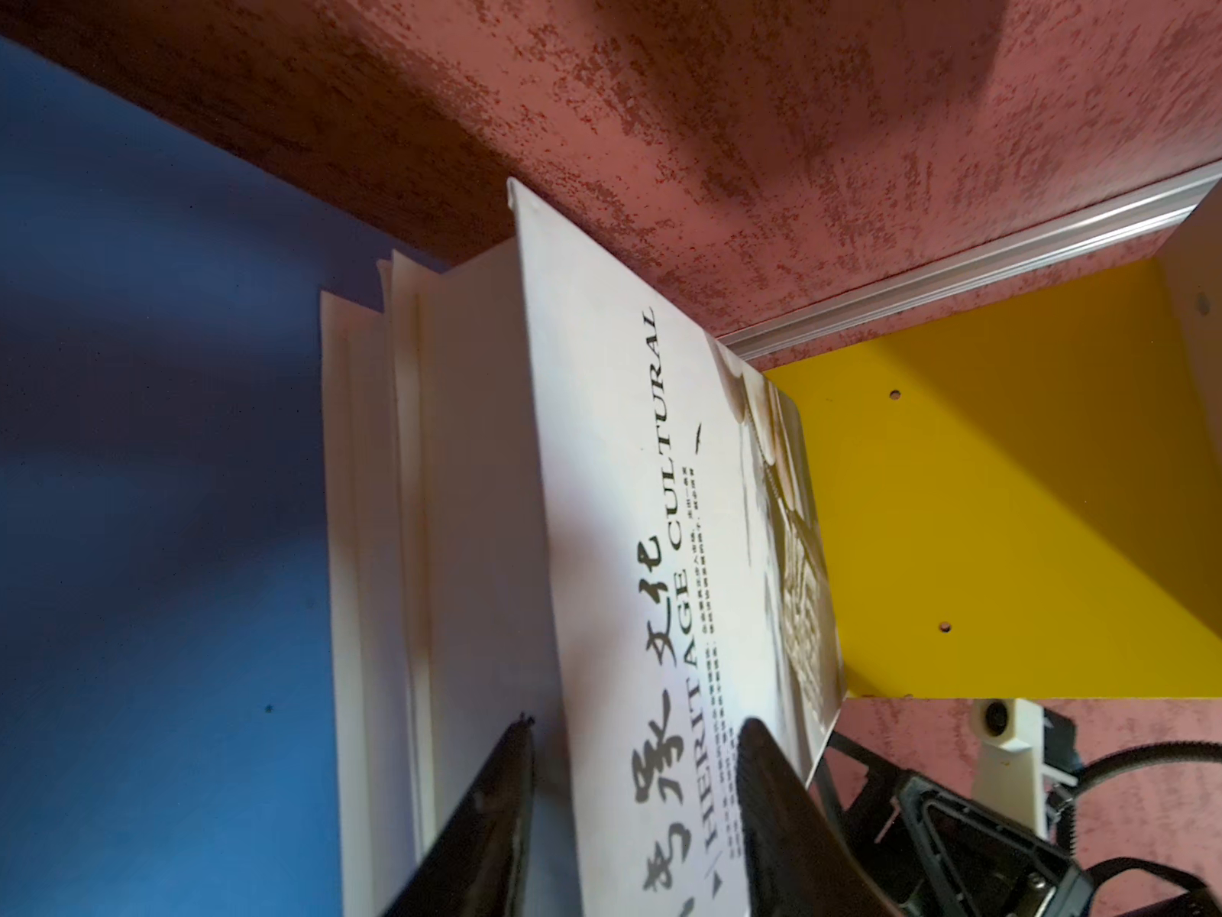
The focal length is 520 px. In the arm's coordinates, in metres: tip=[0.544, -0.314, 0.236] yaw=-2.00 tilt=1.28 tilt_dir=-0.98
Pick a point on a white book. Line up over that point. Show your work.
White book: pixel (609, 594)
Going straight down, the gripper lands at: (606, 746)
Gap right in the image ≈ -0.003 m
Gap up in the image ≈ 0.026 m
Image right, in the arm's axes = (cos(yaw), sin(yaw)) = (cos(-2.00), sin(-2.00)) = (-0.416, -0.909)
Image up, in the arm's axes = (-sin(yaw), cos(yaw)) = (0.909, -0.416)
Move = gap right × image right + gap up × image up = -0.003 × (-0.416, -0.909) + 0.026 × (0.909, -0.416) = (0.025, -0.008) m
Target = tip + move = (0.544, -0.314) + (0.025, -0.008) = (0.569, -0.322) m
Length of the move = √(0.025² + (-0.008)²) = 0.026 m
Already lined up (within 0.02 m)? 0.026 ≥ 0.02, so no
